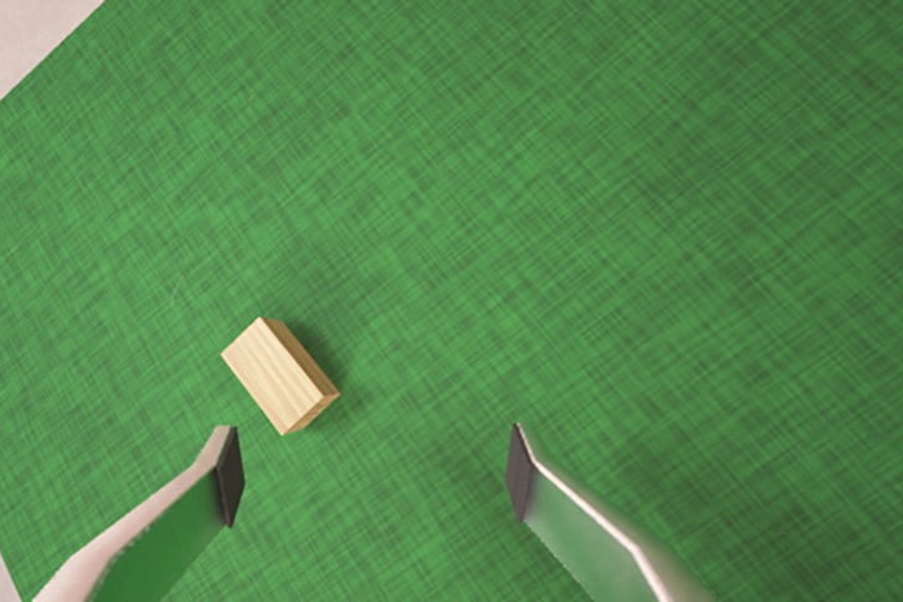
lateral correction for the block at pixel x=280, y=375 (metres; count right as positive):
-0.040
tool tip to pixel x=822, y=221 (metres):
0.189
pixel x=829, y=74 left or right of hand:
right
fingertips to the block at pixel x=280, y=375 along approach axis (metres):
0.061
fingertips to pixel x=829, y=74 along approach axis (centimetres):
9.2
